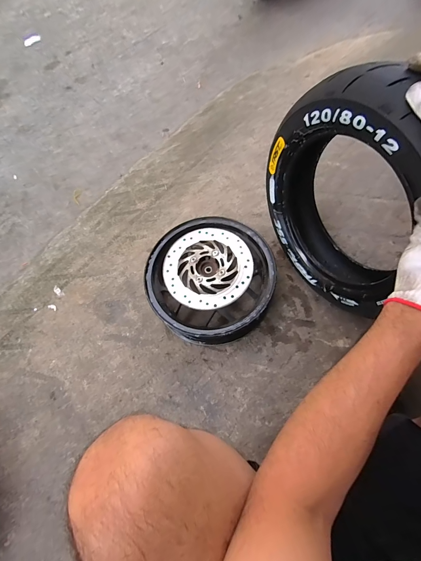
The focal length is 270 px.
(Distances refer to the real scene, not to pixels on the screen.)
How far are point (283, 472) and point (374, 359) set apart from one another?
141 millimetres

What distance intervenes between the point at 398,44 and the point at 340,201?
3.703 feet

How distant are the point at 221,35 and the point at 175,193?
1.263 metres

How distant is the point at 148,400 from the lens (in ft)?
2.199

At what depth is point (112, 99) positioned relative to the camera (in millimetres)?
1336

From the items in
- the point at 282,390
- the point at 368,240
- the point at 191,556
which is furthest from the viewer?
the point at 368,240

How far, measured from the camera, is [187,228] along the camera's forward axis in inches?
29.22

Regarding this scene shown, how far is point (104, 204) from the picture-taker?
1.064 meters

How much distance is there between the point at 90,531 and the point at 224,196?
89.5cm

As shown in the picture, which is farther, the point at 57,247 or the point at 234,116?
the point at 234,116

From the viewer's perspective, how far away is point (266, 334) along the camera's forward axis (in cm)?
70.9

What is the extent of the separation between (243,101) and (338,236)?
2.730ft

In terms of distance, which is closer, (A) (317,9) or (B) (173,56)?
(B) (173,56)

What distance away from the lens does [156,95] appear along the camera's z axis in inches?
52.09

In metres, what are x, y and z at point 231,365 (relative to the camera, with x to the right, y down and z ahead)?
(0.053, 0.216, 0.684)

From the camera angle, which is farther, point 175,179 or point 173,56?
point 173,56

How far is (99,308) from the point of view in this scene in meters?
0.822

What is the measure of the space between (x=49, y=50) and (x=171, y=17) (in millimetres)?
739

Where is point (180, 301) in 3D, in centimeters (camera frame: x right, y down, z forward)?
(-6.9, 4.9, 62.0)

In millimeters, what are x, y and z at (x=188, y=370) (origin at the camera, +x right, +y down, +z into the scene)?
(-56, 232, 692)

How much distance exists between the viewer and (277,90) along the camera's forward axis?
1.237 meters

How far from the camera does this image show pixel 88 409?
0.682m

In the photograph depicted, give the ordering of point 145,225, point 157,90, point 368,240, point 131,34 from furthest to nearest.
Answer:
1. point 131,34
2. point 157,90
3. point 145,225
4. point 368,240
